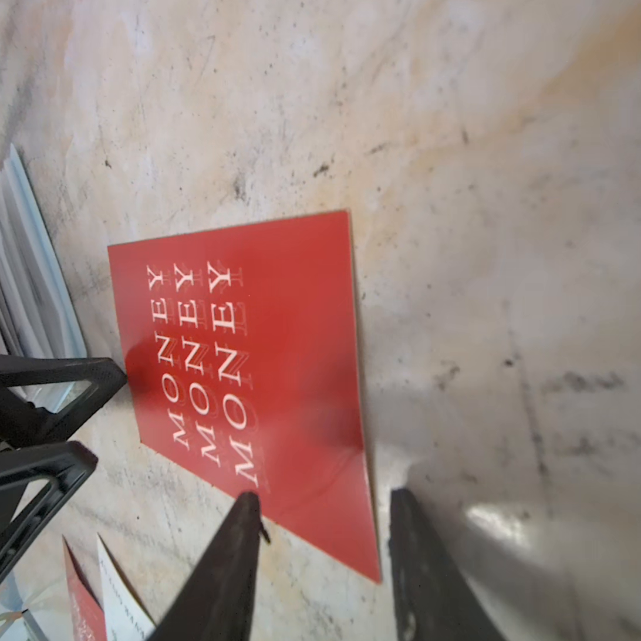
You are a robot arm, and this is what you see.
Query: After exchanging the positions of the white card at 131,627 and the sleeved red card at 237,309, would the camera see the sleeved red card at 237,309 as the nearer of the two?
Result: no
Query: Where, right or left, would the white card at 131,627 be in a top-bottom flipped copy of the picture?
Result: left
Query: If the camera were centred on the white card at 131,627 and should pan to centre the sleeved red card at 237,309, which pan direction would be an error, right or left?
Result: left
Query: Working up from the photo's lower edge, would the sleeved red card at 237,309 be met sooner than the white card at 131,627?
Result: no
